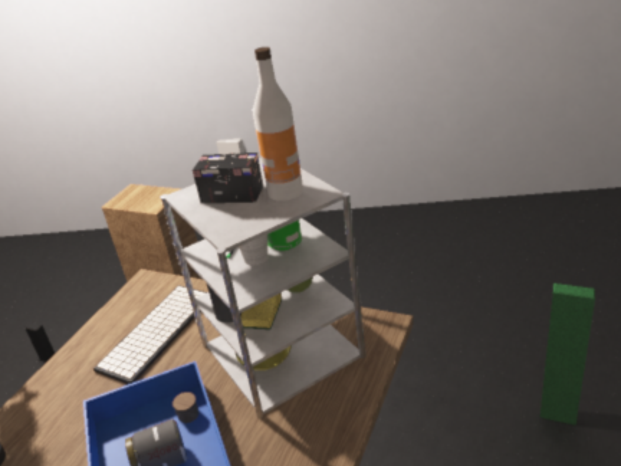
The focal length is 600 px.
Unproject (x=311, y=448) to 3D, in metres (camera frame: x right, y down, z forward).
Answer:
(0.000, 0.443, 1.247)

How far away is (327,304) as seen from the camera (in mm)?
1384

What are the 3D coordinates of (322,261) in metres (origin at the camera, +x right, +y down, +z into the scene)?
(0.025, 0.060, 1.277)

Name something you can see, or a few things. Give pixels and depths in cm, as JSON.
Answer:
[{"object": "jar", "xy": [155, 449], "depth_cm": 118.6}, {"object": "keyboard", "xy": [150, 338], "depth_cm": 156.6}, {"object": "sponge", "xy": [262, 314], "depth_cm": 134.0}, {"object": "box", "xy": [229, 177], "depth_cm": 120.5}]

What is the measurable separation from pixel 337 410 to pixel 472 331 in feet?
4.739

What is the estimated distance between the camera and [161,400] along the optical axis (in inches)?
55.04

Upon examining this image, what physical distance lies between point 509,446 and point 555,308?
1.782 ft

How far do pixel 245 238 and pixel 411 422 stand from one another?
55.96 inches

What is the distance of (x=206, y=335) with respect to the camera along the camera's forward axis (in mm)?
1520

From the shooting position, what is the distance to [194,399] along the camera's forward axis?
52.48 inches

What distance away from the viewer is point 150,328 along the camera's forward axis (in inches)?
63.00

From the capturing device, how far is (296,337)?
4.273 ft

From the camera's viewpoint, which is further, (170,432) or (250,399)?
(250,399)

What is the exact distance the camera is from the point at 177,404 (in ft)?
4.345

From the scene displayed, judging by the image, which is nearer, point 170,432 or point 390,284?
point 170,432

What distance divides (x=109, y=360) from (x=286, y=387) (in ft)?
1.567

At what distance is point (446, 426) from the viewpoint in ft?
7.300
